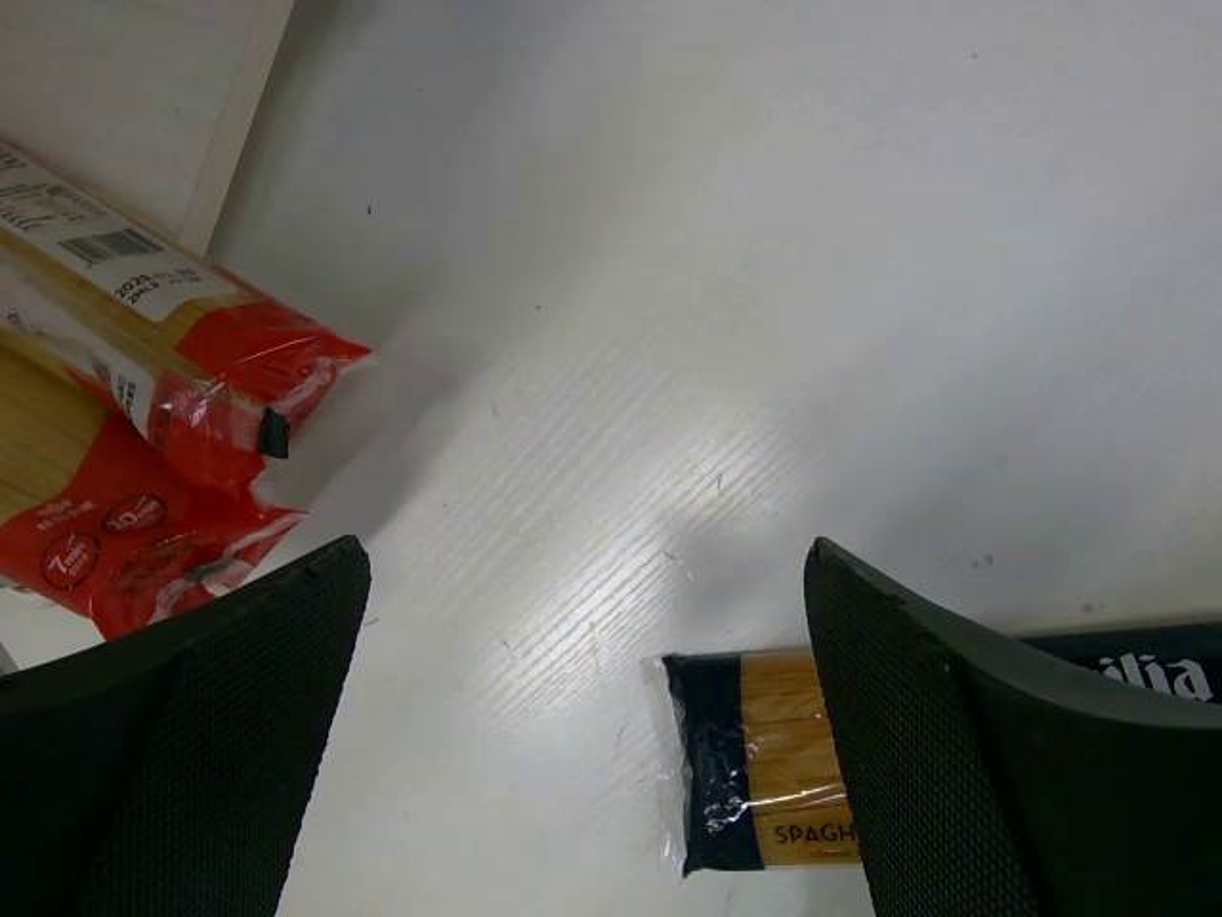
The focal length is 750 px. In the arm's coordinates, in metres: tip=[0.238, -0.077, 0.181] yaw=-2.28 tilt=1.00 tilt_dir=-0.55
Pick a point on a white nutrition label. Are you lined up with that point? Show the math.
White nutrition label: at (52, 214)
Spot straight below the gripper: (699, 544)
Error right in the image ≈ -0.227 m
Error up in the image ≈ 0.122 m
Image right, in the arm's axes = (cos(yaw), sin(yaw)) = (cos(-2.28), sin(-2.28)) = (-0.651, -0.759)
Image up, in the arm's axes = (-sin(yaw), cos(yaw)) = (0.759, -0.651)
Move = error right · image right + error up · image up = -0.227 · (-0.651, -0.759) + 0.122 · (0.759, -0.651) = (0.240, 0.093) m
New position = tip + move = (0.238, -0.077) + (0.240, 0.093) = (0.478, 0.016) m
Distance to move = √(0.240² + 0.093²) = 0.257 m
Lined up (within 0.02 m)? 0.257 ≥ 0.02, so no
